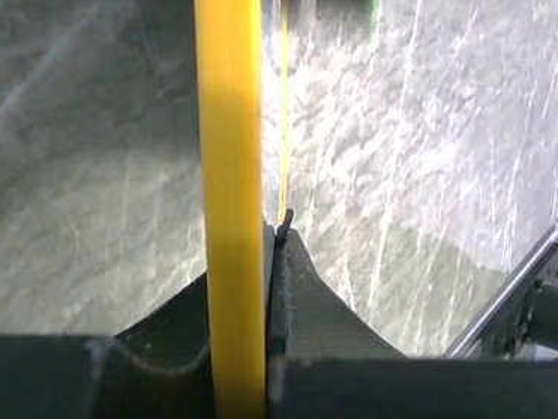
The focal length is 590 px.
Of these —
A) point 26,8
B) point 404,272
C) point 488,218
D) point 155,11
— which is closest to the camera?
point 26,8

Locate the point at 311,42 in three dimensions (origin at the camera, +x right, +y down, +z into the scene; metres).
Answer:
(0.016, -0.083, 0.287)

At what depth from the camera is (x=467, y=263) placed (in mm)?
488

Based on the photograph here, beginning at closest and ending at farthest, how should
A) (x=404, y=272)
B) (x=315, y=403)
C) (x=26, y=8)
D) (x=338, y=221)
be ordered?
(x=315, y=403)
(x=26, y=8)
(x=338, y=221)
(x=404, y=272)

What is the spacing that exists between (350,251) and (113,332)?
0.159 meters

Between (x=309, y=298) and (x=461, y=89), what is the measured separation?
0.361 m

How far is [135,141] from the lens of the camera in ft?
0.734

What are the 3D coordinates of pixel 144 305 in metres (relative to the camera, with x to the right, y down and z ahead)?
(-0.054, 0.039, 0.244)

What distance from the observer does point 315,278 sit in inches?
4.23

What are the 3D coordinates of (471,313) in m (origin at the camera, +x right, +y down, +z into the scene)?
(0.169, 0.090, 0.515)

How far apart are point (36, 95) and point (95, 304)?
81mm

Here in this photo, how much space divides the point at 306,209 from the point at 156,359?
0.242 meters

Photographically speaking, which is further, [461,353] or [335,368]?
[461,353]

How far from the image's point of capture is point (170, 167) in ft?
0.782

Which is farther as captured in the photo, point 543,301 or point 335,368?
point 543,301

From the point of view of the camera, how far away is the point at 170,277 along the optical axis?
251 mm

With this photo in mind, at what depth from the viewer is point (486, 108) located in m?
0.459

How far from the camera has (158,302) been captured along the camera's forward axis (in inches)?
9.79

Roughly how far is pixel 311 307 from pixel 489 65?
0.411 metres

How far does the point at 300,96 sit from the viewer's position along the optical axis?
28.9 cm

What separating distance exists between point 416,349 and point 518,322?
19.8cm

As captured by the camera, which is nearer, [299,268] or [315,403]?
[315,403]

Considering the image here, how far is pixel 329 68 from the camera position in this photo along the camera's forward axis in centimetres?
30.1
